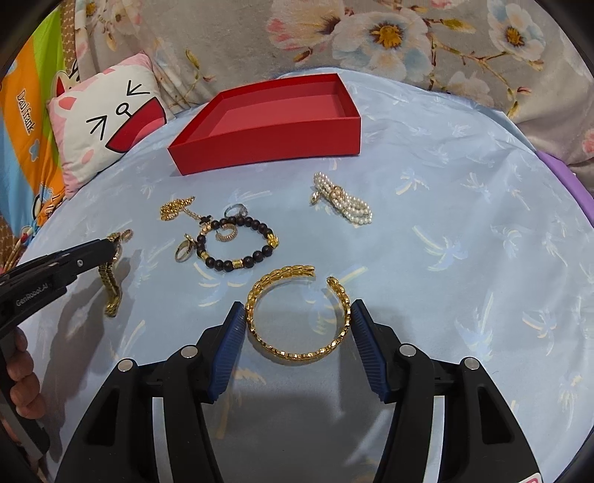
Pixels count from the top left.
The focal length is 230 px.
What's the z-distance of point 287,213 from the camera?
Roughly 19.8 centimeters.

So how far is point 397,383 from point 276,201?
approx 18.1 centimeters

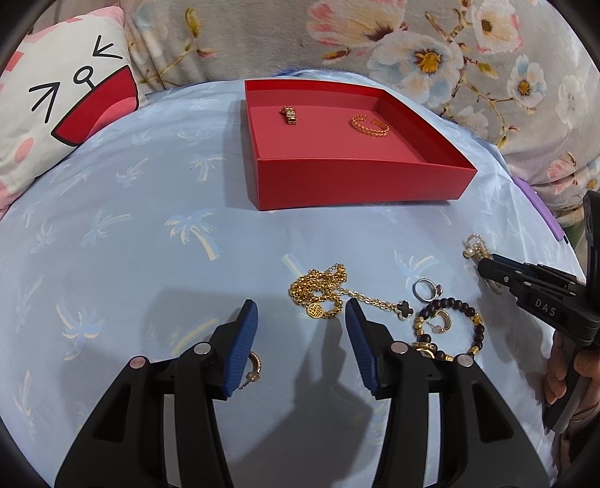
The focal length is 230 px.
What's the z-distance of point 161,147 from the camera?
Roughly 22.6 centimeters.

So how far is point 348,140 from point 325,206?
approx 13.8 centimeters

